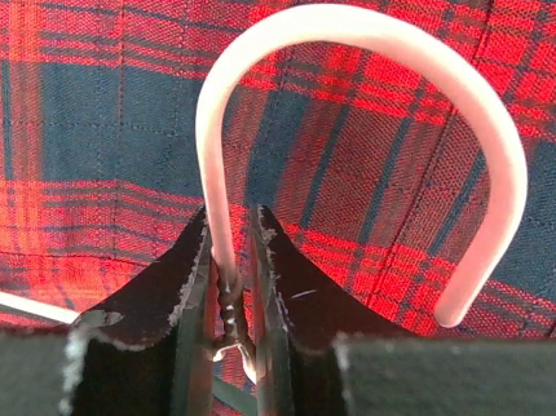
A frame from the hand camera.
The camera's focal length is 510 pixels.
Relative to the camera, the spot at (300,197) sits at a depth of 16.6 cm.
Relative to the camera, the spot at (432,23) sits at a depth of 14.5 cm.
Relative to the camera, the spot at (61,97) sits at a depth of 16.4 cm.
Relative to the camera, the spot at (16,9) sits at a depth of 15.3 cm.
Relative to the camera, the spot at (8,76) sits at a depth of 15.9 cm.
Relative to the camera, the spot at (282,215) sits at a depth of 17.0 cm.
